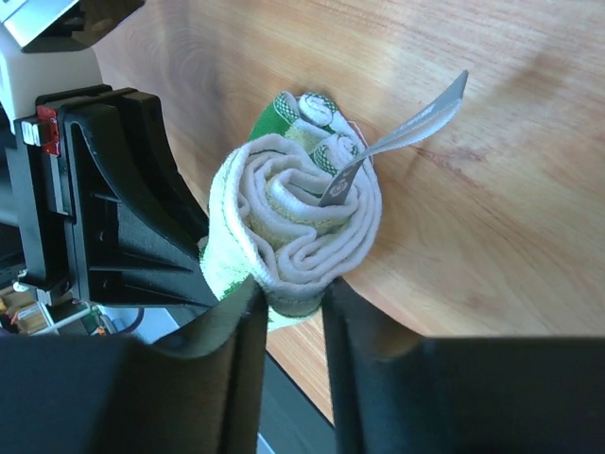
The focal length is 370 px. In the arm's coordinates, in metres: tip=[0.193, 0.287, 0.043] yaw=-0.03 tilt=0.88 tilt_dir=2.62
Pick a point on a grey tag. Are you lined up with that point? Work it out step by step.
Grey tag: pixel (436, 115)
Spot straight below the gripper: (347, 246)
Offset right in the picture ≈ 0.037 m
Offset up in the picture ≈ 0.065 m
Picture right, in the arm's axes = (cos(yaw), sin(yaw)) = (cos(-0.03), sin(-0.03)) = (1.000, -0.030)
Picture up, in the arm's axes = (-sin(yaw), cos(yaw)) = (0.030, 1.000)
Move = offset right × picture right + offset up × picture up = 0.037 × (1.000, -0.030) + 0.065 × (0.030, 1.000) = (0.039, 0.064) m
New position = tip + move = (0.193, 0.287) + (0.039, 0.064) = (0.232, 0.351) m
Length of the move = √(0.039² + 0.064²) = 0.075 m
Lined up (within 0.02 m)? 0.075 ≥ 0.02, so no
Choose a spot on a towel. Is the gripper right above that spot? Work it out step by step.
Towel: pixel (271, 234)
Spot straight below the gripper: (347, 246)
Offset right in the picture ≈ 0.005 m, ignoring height (the point only appears left of the landing spot because of the viewpoint)
Offset up in the picture ≈ 0.027 m
Picture right, in the arm's axes = (cos(yaw), sin(yaw)) = (cos(-0.03), sin(-0.03)) = (1.000, -0.030)
Picture up, in the arm's axes = (-sin(yaw), cos(yaw)) = (0.030, 1.000)
Move = offset right × picture right + offset up × picture up = 0.005 × (1.000, -0.030) + 0.027 × (0.030, 1.000) = (0.006, 0.027) m
New position = tip + move = (0.193, 0.287) + (0.006, 0.027) = (0.199, 0.314) m
Length of the move = √(0.006² + 0.027²) = 0.028 m
Lined up (within 0.02 m)? 0.028 ≥ 0.02, so no
